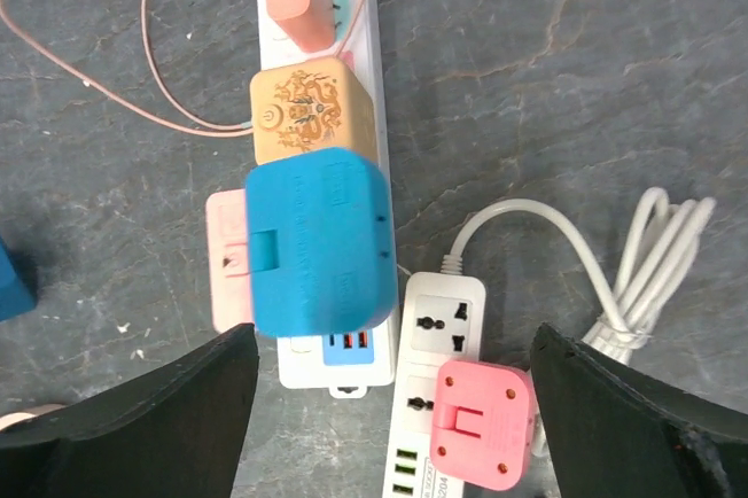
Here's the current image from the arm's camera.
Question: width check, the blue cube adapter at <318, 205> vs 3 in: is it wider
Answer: no

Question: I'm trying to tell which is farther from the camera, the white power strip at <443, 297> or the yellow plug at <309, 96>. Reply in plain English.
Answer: Of the white power strip at <443, 297> and the yellow plug at <309, 96>, the one sitting further away is the white power strip.

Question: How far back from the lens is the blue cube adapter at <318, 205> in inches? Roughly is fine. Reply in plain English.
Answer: The depth of the blue cube adapter at <318, 205> is 7 in.

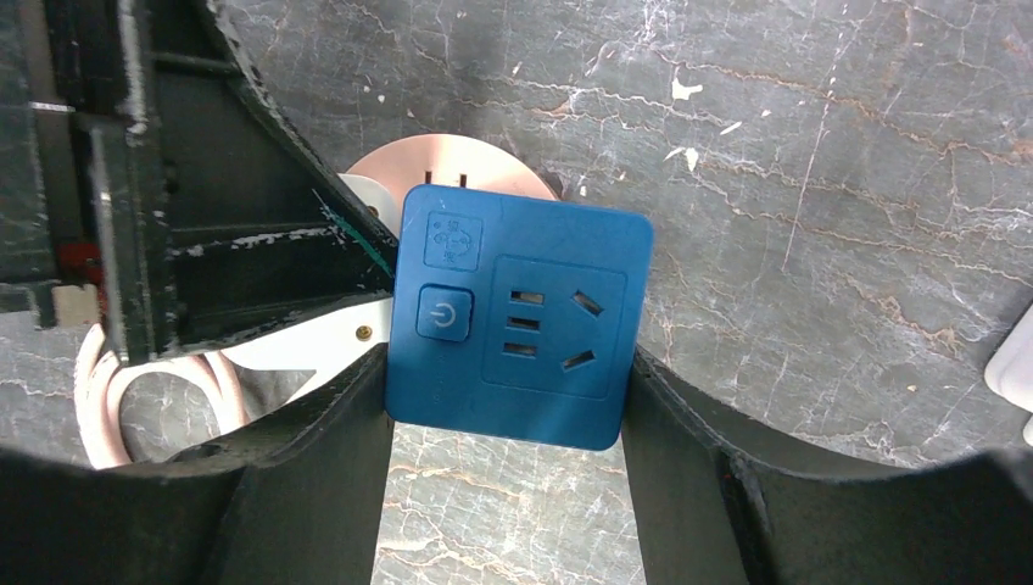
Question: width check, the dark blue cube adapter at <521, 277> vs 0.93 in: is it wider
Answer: yes

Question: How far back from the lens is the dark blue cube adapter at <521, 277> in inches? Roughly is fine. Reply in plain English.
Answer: The depth of the dark blue cube adapter at <521, 277> is 5 in.

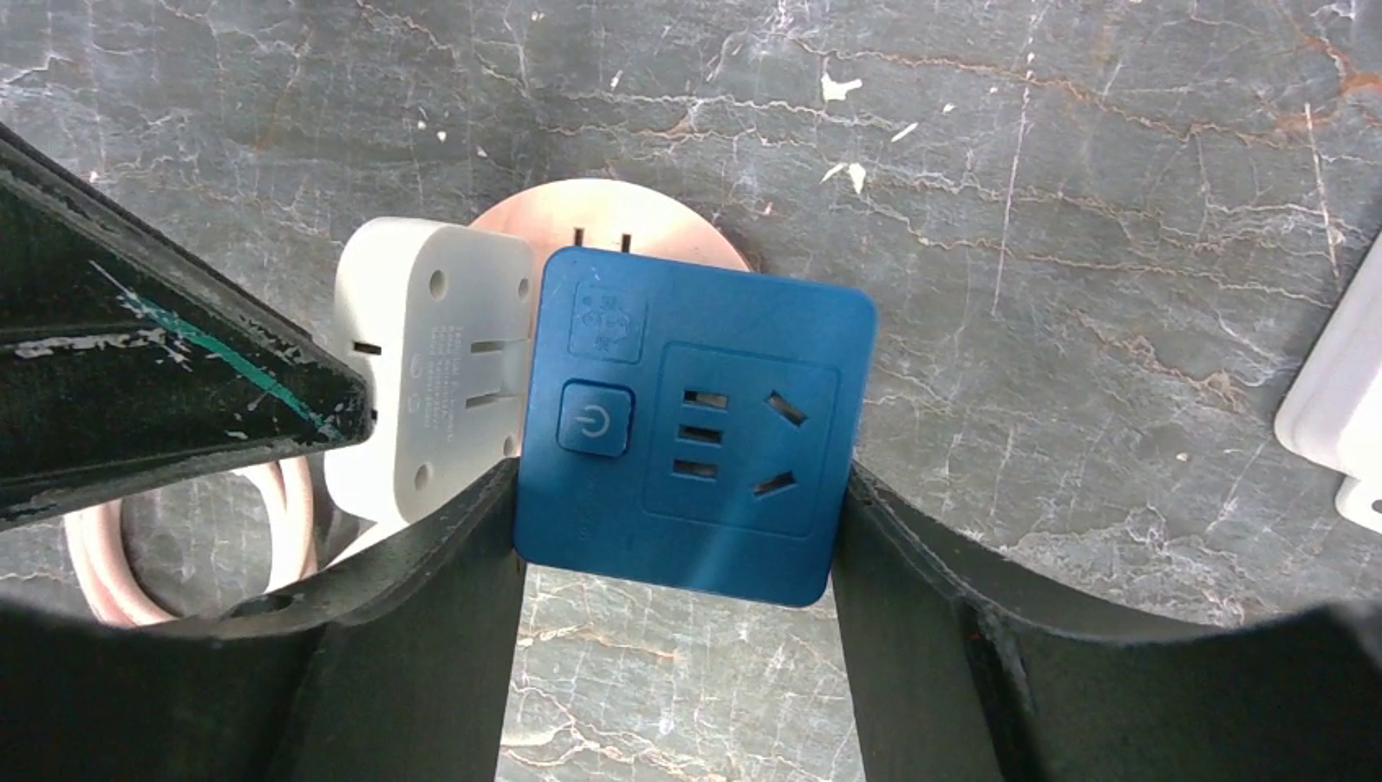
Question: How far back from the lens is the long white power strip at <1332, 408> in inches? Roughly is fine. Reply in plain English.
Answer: The depth of the long white power strip at <1332, 408> is 7 in.

